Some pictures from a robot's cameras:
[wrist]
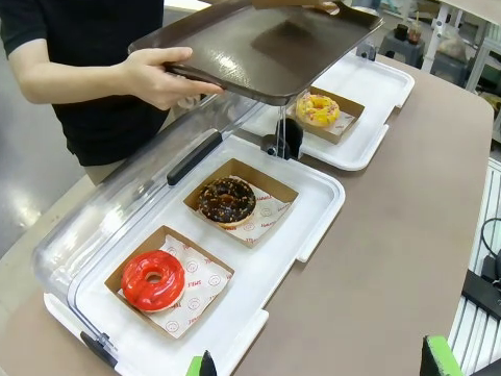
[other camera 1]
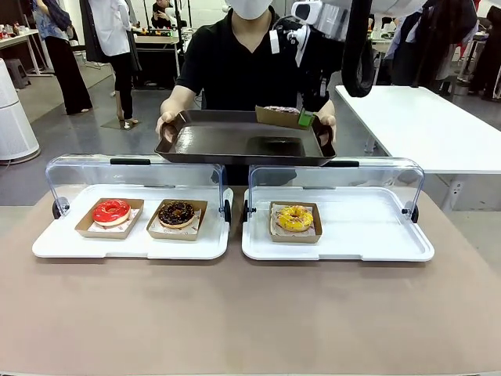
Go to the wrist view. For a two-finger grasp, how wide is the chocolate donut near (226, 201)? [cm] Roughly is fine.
10cm.

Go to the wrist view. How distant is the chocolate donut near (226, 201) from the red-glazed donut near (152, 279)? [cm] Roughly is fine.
17cm.

